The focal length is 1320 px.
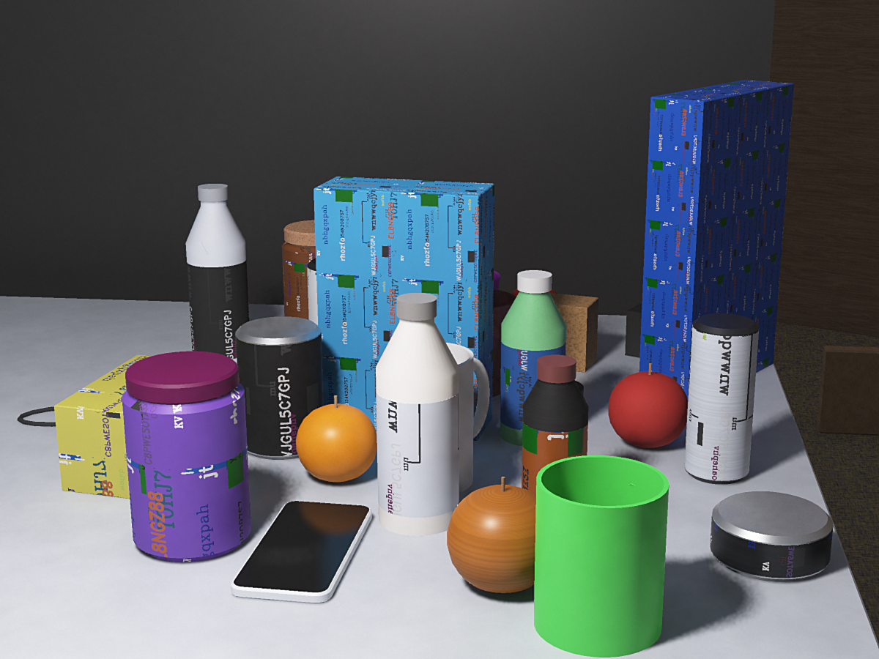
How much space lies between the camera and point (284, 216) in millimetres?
1718

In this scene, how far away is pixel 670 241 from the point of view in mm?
1223

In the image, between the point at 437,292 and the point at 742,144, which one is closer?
the point at 437,292

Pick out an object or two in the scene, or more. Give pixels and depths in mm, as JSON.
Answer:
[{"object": "box", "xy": [713, 216], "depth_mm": 1223}]

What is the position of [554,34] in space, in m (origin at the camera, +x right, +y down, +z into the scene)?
(0.141, -0.360, 1.609)

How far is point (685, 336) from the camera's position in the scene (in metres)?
1.24

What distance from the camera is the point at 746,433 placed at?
107.7 centimetres

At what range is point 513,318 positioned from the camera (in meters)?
1.15

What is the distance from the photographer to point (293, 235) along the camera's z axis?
135.0cm

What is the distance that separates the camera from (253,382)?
112.1 cm

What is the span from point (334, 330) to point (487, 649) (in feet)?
1.38

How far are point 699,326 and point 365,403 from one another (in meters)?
0.32

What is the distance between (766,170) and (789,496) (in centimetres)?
42.4

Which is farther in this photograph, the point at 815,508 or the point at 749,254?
the point at 749,254

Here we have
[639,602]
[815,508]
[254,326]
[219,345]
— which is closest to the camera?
[639,602]

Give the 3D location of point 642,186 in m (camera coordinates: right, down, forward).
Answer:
(0.253, -0.179, 1.649)

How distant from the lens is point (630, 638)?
0.83 meters

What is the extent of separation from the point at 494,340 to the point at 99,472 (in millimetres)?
399
